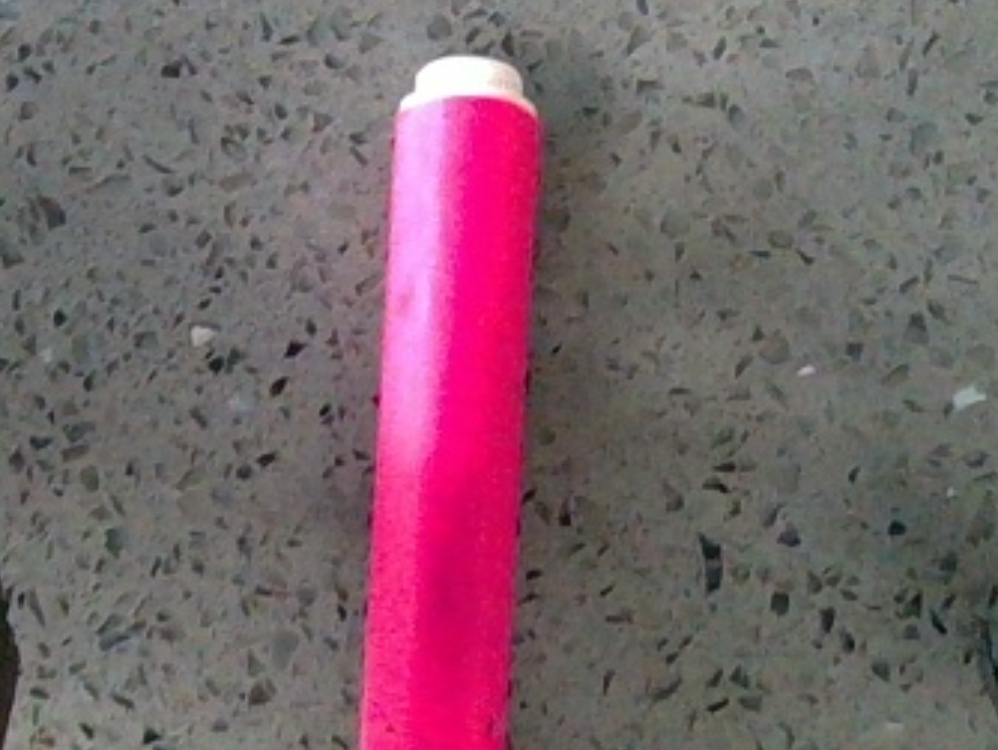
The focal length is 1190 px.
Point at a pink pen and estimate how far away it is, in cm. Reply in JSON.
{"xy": [449, 455], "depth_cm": 11.9}
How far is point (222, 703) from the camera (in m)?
0.13
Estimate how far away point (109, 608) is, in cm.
13.2
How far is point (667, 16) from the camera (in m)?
0.13
